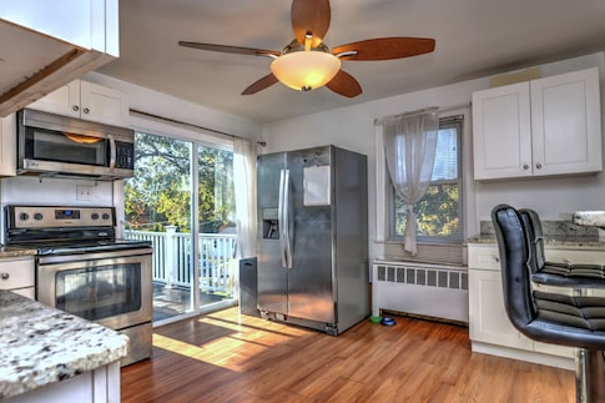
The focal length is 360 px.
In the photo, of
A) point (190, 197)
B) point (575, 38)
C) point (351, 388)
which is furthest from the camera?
point (190, 197)

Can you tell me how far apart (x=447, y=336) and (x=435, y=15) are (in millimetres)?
2513

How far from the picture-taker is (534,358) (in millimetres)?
2593

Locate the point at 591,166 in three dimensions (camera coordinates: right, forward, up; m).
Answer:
(2.07, 2.64, 0.25)

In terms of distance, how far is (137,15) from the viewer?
2.24 metres

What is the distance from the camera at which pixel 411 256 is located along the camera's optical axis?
367cm

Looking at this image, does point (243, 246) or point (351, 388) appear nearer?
point (351, 388)

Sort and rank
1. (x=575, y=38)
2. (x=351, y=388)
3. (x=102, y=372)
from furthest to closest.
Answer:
1. (x=575, y=38)
2. (x=351, y=388)
3. (x=102, y=372)

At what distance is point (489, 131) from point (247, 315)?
2.92 m

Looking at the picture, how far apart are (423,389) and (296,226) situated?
1777mm

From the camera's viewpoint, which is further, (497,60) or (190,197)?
(190,197)

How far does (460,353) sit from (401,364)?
54 cm

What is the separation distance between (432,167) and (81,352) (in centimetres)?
345

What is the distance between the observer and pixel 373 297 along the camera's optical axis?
147 inches

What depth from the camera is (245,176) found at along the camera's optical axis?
14.0 ft

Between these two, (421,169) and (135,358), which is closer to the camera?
(135,358)

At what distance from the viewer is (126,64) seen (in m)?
2.94

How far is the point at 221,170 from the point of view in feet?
14.0

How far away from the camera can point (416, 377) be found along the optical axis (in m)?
2.38

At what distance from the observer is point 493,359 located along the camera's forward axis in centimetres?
264

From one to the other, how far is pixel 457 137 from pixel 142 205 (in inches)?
121

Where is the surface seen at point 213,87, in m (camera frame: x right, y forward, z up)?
(-0.85, 3.49, 1.08)

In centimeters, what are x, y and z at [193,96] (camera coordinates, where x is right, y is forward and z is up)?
(-111, 375, 107)
